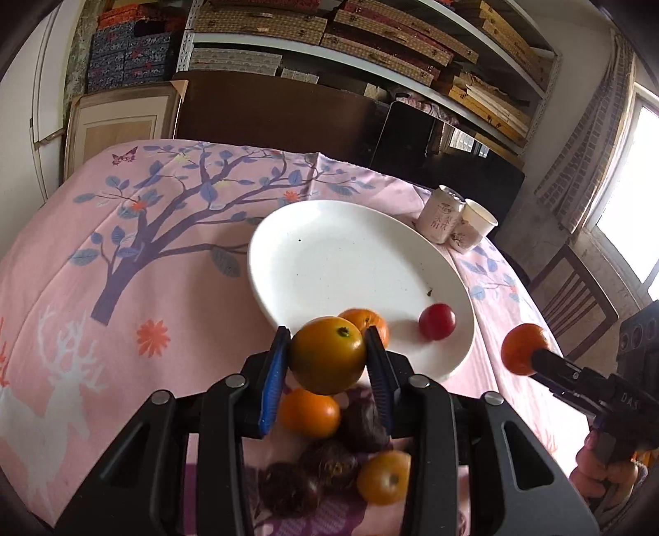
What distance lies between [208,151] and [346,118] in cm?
75.2

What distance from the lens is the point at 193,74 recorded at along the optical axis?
2.280 feet

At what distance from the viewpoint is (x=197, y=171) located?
35.4 centimetres

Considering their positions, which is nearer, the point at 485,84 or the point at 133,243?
the point at 133,243

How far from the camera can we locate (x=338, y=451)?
13.4cm

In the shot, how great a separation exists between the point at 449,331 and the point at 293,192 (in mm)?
297

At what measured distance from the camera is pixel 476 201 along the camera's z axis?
1.200 m

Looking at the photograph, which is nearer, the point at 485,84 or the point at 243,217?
the point at 243,217

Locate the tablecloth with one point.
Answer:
(61, 264)

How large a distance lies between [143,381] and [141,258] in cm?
13.2

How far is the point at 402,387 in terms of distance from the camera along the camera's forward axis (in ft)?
0.250

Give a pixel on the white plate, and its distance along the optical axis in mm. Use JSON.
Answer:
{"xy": [313, 231], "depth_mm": 310}

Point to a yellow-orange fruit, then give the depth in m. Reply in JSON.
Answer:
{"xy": [327, 355], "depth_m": 0.099}

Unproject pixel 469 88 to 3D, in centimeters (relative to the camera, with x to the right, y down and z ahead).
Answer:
(68.9, -87.8, 83.1)

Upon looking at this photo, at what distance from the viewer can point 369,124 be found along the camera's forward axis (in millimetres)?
966

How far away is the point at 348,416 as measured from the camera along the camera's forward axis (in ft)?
0.482

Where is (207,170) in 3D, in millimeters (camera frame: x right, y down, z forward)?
(-196, -166, 363)

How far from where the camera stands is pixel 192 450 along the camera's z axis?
11.0 centimetres

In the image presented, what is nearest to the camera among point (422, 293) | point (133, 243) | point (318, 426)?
point (318, 426)

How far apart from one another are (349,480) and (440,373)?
118mm
